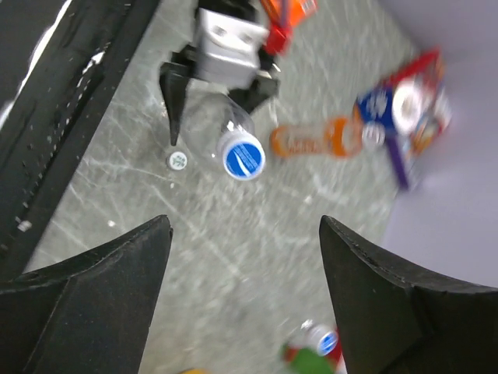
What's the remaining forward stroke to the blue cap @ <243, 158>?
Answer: That'd be 6.8 cm.
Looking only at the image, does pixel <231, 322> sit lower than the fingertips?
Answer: Yes.
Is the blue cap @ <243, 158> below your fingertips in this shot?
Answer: No.
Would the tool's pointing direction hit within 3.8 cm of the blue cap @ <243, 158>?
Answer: Yes
